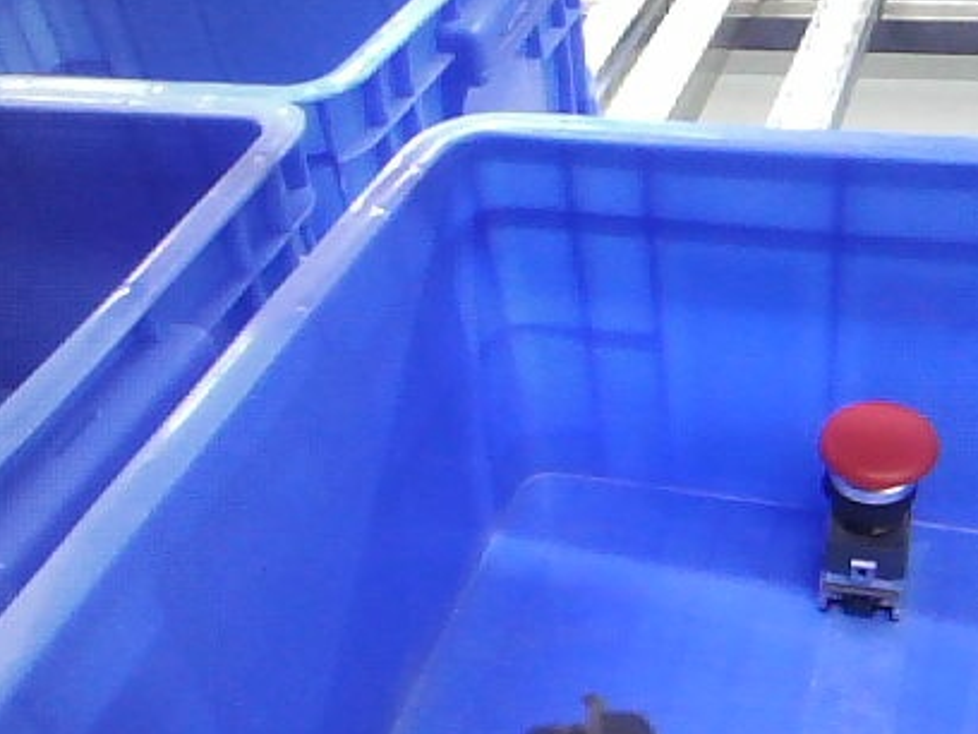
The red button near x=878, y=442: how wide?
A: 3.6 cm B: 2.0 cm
A
